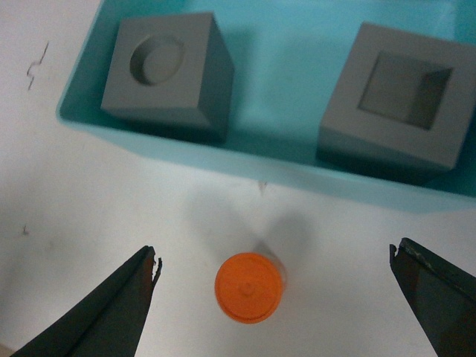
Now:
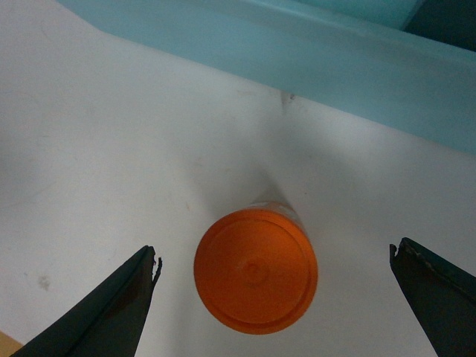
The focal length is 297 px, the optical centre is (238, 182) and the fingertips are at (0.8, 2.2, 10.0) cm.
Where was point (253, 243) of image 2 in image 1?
[246, 272]
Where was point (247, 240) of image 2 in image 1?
[242, 271]
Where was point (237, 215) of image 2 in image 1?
[235, 257]
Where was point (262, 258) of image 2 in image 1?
[252, 280]
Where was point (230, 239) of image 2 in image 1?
[233, 271]
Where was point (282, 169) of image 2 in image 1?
[266, 231]
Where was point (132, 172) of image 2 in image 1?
[166, 245]
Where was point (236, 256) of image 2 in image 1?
[237, 281]
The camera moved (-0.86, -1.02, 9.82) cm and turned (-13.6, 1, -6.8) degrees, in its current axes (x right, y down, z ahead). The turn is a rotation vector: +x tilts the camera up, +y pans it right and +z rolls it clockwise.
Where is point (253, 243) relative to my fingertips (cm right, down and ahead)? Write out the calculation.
Same point in image 1: (246, 272)
Lens distortion: small
With the camera's turn undone = (246, 272) rotated by (13.6, -1, 6.8) degrees = (234, 199)
Disparity in y = 199 - 243 = -44 px
Pixels from centre = 199 - 182 = 17 px
Depth = (focal length · move down - pixels from centre · move ahead) / disparity = (297 · (-1.02) - 17 · 9.82) / (-44) = (-302.94 - 166.94) / (-44) = -469.88 / (-44) = 10.7 cm
Right of the camera = (x - centre x) · depth / focal length = (253 - 238) · 10.7 / 297 = 0.5 cm
Down from the camera = (y - centre y) · depth / focal length = (243 - 182) · 10.7 / 297 = 2.2 cm
Offset = (right, down, depth) - fingertips = (0.5, 2.2, 10.7) - (0.8, 2.2, 10.0) = (-0.3, 0.0, 0.7) cm
Is that point where the fingertips would close? maybe
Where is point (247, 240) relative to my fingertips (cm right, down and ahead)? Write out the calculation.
Same point in image 1: (242, 271)
Lens distortion: small
With the camera's turn undone = (242, 271) rotated by (13.6, -1, 6.8) degrees = (231, 198)
Disparity in y = 198 - 240 = -42 px
Pixels from centre = 198 - 182 = 16 px
Depth = (focal length · move down - pixels from centre · move ahead) / disparity = (297 · (-1.02) - 16 · 9.82) / (-42) = (-302.94 - 157.12) / (-42) = -460.06 / (-42) = 11.0 cm
Right of the camera = (x - centre x) · depth / focal length = (247 - 238) · 11.0 / 297 = 0.3 cm
Down from the camera = (y - centre y) · depth / focal length = (240 - 182) · 11.0 / 297 = 2.1 cm
Offset = (right, down, depth) - fingertips = (0.3, 2.1, 11.0) - (0.8, 2.2, 10.0) = (-0.5, -0.1, 1.0) cm
Is that point where the fingertips would close? maybe
